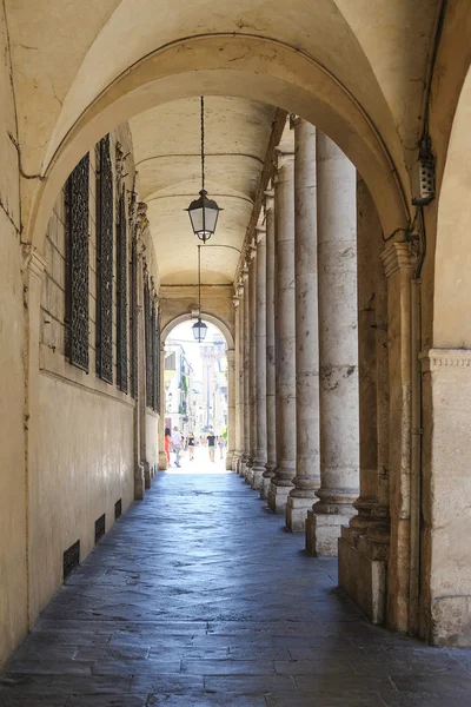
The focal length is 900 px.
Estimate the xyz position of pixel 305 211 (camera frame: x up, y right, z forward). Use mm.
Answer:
(1729, 854, 10930)

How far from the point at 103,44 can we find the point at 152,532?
260 inches

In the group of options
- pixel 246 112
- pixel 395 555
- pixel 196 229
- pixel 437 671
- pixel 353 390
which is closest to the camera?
pixel 437 671

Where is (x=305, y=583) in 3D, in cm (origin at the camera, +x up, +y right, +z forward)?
(-187, 57, 727)

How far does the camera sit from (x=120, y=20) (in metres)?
5.88

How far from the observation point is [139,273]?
18156mm

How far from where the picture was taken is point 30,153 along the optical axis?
590cm

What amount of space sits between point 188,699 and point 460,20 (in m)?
3.91

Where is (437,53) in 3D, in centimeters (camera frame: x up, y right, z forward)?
(185, 125, 554)

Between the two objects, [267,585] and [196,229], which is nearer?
[267,585]

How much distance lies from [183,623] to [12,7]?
4.01 metres

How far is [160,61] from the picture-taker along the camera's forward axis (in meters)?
6.66

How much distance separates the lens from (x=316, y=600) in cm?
657

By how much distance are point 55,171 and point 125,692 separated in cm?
353

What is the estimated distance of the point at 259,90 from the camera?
7078 mm

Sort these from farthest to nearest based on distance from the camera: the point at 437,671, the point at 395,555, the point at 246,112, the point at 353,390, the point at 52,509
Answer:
the point at 246,112 → the point at 353,390 → the point at 52,509 → the point at 395,555 → the point at 437,671

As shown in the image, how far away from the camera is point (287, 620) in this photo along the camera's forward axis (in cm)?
595

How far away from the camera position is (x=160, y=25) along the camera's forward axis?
625 centimetres

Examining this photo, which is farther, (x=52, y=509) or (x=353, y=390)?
(x=353, y=390)

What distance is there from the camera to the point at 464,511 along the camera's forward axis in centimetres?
538

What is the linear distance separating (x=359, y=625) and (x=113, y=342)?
23.8 feet

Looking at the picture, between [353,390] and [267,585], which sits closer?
[267,585]

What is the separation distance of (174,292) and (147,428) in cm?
1174
